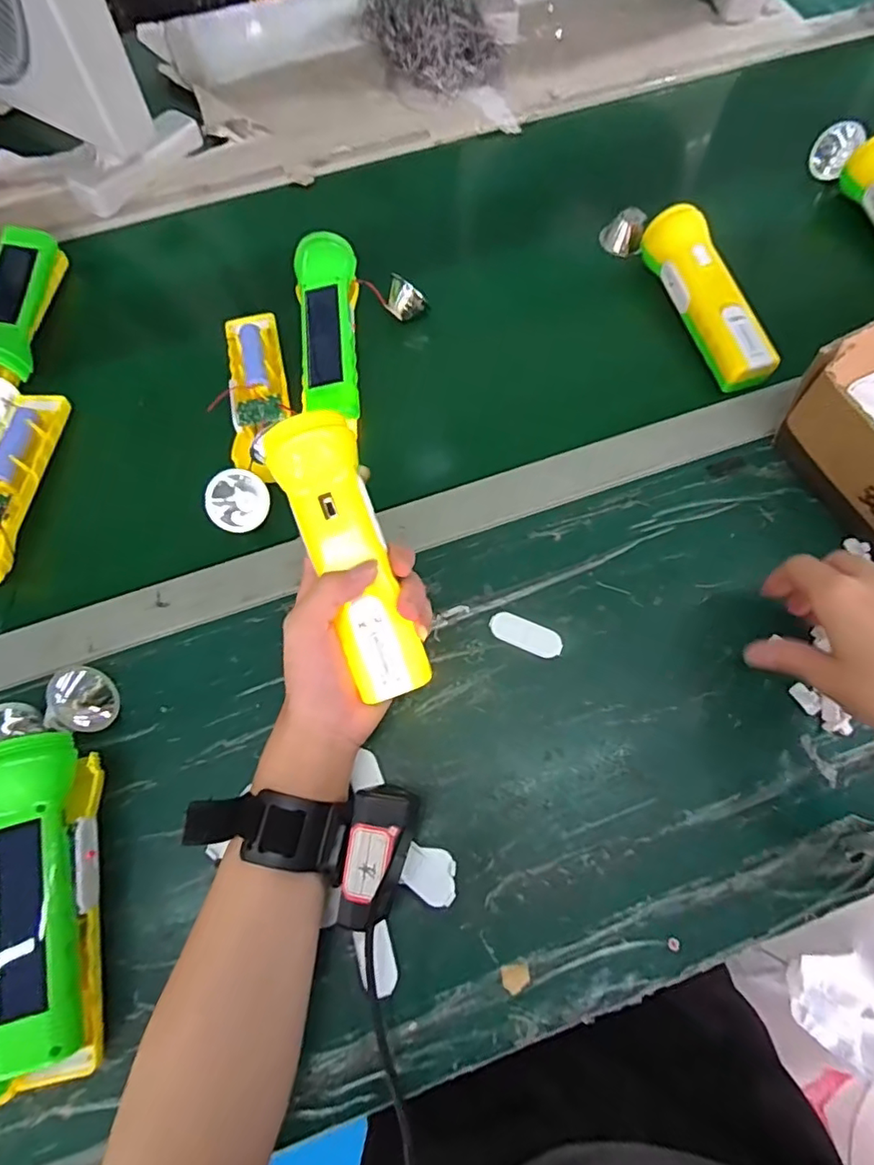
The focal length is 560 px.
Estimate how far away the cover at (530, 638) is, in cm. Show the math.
Endpoints: (489, 620), (562, 651)
Real size ≈ 5.4 cm
Size in the image = √((562 - 489)² + (651 - 620)²) = 79 px
Distance = focal length · real size / size in the image = 560 · 5.4 / 79 = 38.3 cm
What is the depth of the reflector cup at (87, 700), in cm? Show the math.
Endpoints: (44, 700), (120, 700)
Real size ≈ 4.8 cm
Size in the image = 120 - 44 = 76 px
Distance = focal length · real size / size in the image = 560 · 4.8 / 76 = 35.4 cm
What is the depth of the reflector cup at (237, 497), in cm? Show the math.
Endpoints: (203, 501), (270, 501)
Real size ≈ 5.0 cm
Size in the image = 270 - 203 = 67 px
Distance = focal length · real size / size in the image = 560 · 5.0 / 67 = 41.8 cm
